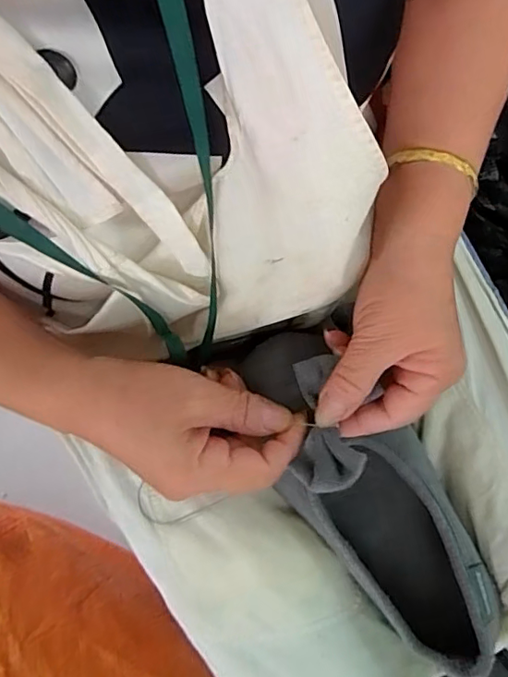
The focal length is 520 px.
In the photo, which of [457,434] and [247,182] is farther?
[457,434]

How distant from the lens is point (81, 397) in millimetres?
289

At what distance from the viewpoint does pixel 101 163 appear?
214mm

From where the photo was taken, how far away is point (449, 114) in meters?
0.280

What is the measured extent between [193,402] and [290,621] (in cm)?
14.7

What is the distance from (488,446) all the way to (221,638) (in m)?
0.207

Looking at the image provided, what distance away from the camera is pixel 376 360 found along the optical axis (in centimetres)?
27.4

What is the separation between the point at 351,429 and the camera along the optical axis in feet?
0.977

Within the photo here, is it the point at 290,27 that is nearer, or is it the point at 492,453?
the point at 290,27

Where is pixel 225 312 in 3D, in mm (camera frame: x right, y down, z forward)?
(-14, -16, 315)

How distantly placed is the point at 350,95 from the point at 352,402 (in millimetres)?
158

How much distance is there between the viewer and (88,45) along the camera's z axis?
18.9cm

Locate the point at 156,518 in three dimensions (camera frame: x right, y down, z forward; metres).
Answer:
(-0.059, 0.116, 0.358)

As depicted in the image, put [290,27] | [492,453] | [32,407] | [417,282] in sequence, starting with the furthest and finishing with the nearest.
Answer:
[492,453] > [32,407] > [417,282] > [290,27]

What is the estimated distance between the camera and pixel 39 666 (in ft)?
1.594

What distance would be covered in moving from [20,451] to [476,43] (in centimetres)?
87.1

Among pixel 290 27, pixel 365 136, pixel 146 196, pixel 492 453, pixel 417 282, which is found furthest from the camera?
pixel 492 453

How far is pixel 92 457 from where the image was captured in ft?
1.316

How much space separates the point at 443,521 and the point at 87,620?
0.389 meters

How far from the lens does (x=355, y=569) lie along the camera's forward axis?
0.310 meters

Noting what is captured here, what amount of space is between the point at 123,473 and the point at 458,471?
22.8cm

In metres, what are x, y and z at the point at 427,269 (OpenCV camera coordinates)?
(0.096, -0.038, 0.270)

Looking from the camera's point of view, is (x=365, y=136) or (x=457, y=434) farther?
(x=457, y=434)
